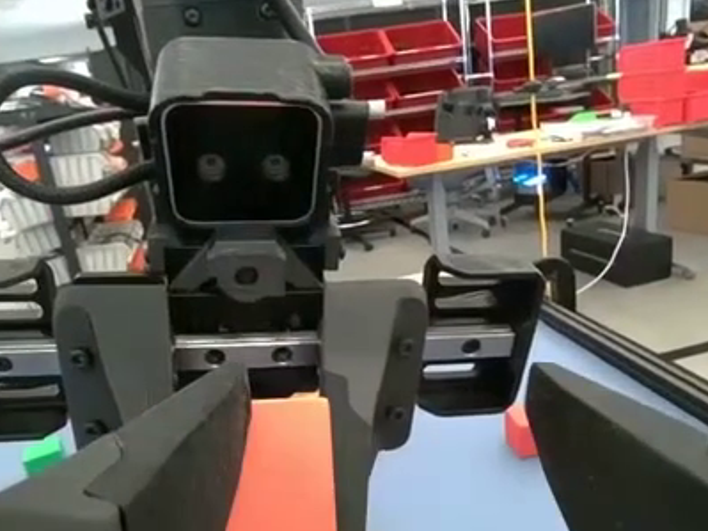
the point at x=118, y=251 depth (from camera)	105.3 in.
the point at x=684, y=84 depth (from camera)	92.5 in.
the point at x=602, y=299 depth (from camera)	99.3 in.
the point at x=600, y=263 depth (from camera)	107.7 in.
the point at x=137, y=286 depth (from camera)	5.9 in.
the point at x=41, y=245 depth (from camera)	95.6 in.
